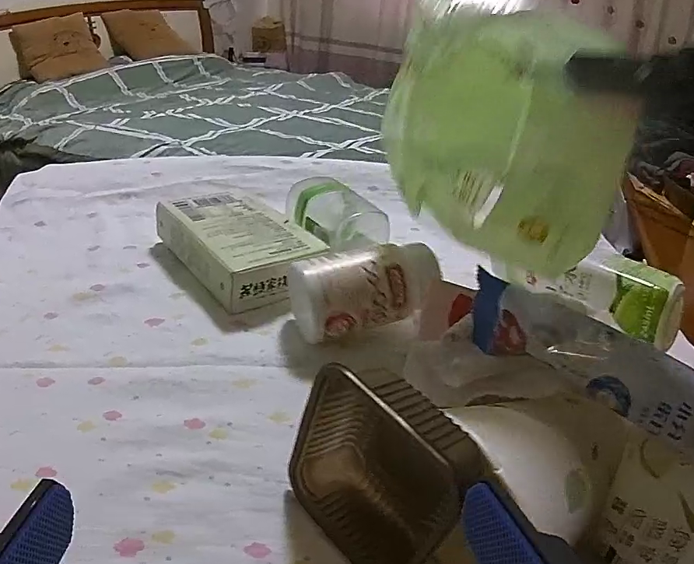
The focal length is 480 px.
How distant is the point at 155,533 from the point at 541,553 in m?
0.15

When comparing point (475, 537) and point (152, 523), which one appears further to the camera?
point (152, 523)

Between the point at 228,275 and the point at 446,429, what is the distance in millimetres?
171

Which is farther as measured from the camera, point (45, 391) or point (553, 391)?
point (45, 391)

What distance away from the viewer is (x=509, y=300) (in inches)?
7.48

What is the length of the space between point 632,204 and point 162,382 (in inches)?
70.22

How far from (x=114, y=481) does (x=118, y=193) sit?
30.6 centimetres

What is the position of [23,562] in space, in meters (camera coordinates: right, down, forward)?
(-0.062, 0.054, 0.066)

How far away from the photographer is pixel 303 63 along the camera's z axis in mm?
3257

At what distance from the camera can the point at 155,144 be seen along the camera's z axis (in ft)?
3.84

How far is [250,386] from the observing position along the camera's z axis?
0.24 m

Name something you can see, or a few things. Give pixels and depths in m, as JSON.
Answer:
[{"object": "green box", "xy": [239, 251], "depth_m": 0.292}, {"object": "paper bowl", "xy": [655, 504], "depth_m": 0.141}, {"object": "white jar", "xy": [359, 302], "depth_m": 0.261}, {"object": "brown plastic tray", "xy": [375, 488], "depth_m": 0.153}]

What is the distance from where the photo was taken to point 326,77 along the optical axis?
229.2cm

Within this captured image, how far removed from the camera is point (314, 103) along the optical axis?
1806mm

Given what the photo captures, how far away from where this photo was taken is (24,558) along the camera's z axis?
0.07 meters

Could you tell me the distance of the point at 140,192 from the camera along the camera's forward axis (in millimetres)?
409

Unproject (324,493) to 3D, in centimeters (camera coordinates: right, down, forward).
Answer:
(-0.7, 8.0, 17.1)

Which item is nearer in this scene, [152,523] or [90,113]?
[152,523]
